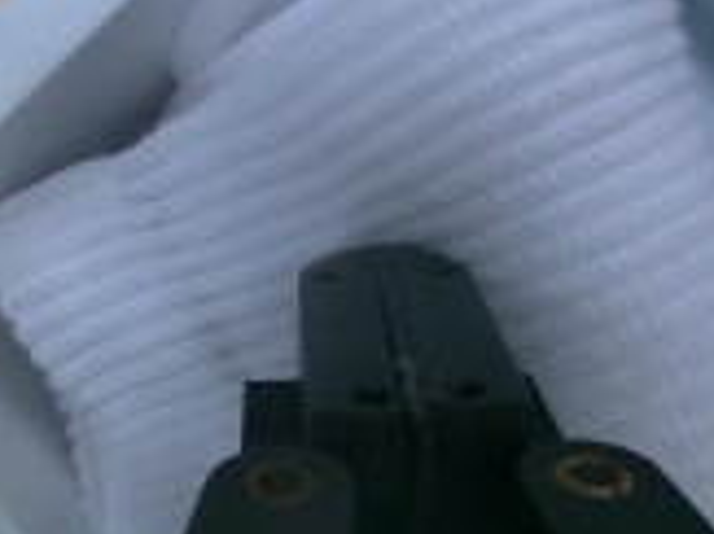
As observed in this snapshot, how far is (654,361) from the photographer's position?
0.10 meters

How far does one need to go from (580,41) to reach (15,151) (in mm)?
61

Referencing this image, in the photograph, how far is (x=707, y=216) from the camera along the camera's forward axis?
100mm

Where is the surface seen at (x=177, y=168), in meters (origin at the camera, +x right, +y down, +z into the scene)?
(-0.020, -0.011, 0.104)

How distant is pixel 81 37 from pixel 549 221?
0.05 meters

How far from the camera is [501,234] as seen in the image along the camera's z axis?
0.326ft

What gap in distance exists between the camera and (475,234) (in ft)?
0.33

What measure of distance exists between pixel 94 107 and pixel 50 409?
3.7cm

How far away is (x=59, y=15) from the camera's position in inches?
3.63

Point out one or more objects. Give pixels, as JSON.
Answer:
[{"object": "white ribbed knit cloth", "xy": [505, 159]}]

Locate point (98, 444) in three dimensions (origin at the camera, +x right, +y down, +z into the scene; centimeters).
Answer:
(-3.0, 2.0, 10.8)

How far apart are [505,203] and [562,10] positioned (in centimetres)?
2.0

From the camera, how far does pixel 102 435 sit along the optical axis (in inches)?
4.26

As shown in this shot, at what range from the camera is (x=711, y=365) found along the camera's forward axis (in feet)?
0.33

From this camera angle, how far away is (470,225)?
3.93 inches
